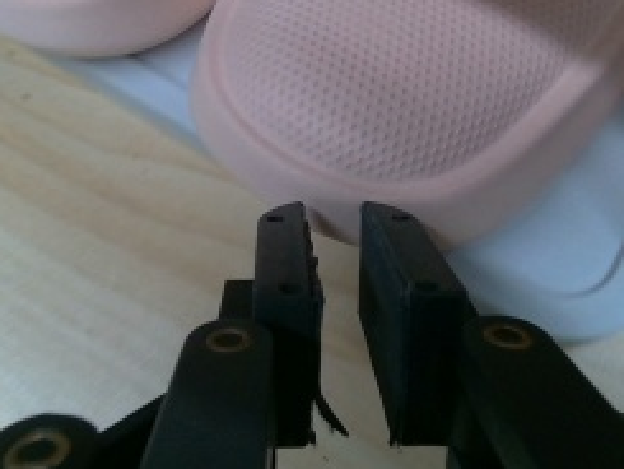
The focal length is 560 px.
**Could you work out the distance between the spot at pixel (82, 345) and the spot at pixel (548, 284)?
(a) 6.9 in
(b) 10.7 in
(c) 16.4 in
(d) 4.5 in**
d

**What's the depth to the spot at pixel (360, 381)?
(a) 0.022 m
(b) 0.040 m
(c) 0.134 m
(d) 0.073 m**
c

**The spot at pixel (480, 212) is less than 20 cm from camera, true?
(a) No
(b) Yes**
b

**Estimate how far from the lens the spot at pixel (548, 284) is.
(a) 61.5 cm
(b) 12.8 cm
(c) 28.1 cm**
b

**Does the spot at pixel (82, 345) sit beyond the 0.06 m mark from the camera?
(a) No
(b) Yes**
b

